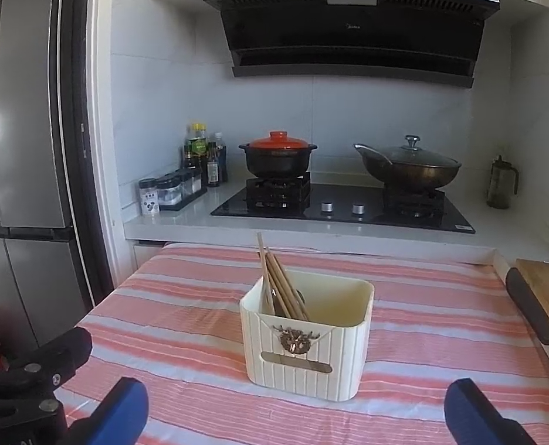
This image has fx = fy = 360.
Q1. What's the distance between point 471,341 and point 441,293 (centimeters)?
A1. 16.9 centimetres

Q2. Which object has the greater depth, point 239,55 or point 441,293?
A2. point 239,55

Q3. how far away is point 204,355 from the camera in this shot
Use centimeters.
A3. 53.0 centimetres

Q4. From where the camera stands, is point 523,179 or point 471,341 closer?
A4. point 471,341

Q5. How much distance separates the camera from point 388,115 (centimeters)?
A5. 129.5 centimetres

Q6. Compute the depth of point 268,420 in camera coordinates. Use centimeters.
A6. 40.5 centimetres

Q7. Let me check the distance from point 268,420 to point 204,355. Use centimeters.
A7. 16.5 centimetres

